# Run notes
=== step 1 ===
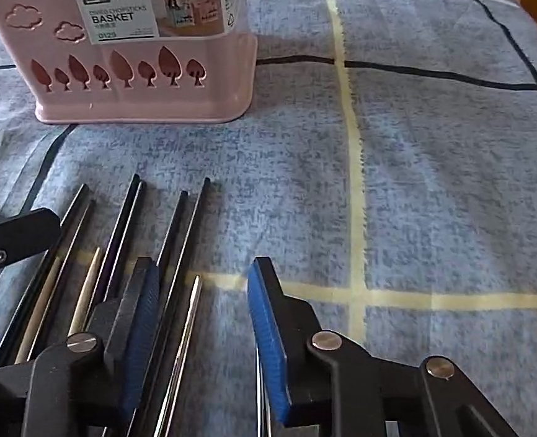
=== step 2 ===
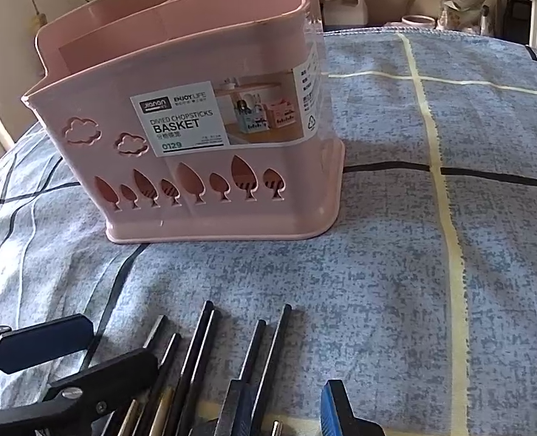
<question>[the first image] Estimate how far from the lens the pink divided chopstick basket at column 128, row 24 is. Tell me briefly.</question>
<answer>Close to 15.9 cm.</answer>
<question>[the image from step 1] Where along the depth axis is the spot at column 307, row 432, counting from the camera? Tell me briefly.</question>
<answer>I'd say 12.5 cm.</answer>
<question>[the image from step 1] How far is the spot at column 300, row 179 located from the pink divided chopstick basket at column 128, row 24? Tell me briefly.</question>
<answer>~11.4 cm</answer>
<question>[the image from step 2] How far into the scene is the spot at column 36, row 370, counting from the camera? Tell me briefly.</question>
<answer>It's about 16.1 cm away.</answer>
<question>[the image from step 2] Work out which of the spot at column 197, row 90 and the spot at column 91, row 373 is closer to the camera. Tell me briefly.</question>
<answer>That's the spot at column 91, row 373.</answer>
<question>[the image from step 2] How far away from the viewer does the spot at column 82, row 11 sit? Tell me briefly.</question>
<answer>Looks like 19.6 cm.</answer>
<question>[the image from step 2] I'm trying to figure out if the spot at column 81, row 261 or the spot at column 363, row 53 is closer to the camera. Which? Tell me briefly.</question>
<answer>The spot at column 81, row 261.</answer>
